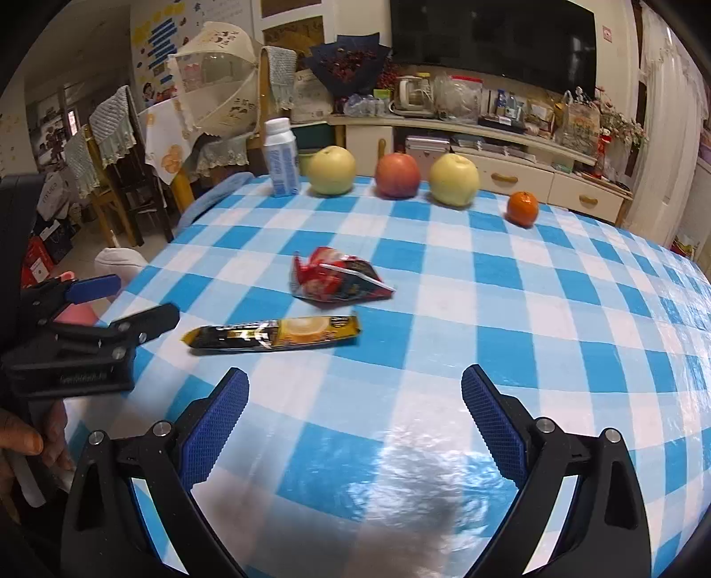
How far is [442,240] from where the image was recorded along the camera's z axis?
1.050ft

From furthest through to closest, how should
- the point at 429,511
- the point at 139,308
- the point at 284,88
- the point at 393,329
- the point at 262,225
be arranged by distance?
1. the point at 284,88
2. the point at 262,225
3. the point at 139,308
4. the point at 393,329
5. the point at 429,511

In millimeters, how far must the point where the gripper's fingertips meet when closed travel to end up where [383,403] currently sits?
66

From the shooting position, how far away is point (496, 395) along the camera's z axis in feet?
0.28

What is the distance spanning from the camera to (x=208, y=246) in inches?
13.50

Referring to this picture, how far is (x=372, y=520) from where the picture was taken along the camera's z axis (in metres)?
0.12

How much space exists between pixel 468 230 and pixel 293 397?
11.43 inches

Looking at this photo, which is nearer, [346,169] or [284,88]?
[346,169]

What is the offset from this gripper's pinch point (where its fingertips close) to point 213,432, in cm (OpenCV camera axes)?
(-5.0, 1.0, -5.4)

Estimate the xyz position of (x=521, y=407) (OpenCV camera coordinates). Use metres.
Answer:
(0.056, 0.039, 0.076)

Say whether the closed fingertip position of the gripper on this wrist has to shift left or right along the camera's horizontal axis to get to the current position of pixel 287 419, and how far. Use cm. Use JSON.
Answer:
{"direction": "left", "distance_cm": 5.0}

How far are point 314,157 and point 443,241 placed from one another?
250mm

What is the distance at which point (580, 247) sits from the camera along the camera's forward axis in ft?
1.00

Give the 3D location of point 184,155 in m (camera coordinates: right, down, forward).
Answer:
(-0.872, -0.696, 1.044)

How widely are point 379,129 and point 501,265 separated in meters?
1.21

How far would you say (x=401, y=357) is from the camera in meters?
0.21

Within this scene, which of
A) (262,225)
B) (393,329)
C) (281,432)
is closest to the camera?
(281,432)

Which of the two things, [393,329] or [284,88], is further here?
[284,88]

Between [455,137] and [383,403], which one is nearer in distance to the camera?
[383,403]

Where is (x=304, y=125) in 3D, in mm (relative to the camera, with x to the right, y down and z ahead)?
(-295, -941, 1297)

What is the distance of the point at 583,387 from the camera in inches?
6.43

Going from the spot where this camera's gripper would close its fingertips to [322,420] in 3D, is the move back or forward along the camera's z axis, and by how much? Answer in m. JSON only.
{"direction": "forward", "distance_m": 0.042}

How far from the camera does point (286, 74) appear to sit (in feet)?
3.61

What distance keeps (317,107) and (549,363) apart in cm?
161.8

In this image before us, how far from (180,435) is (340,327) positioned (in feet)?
0.52

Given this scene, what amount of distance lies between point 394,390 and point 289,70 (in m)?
1.65

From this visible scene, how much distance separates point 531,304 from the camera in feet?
0.77
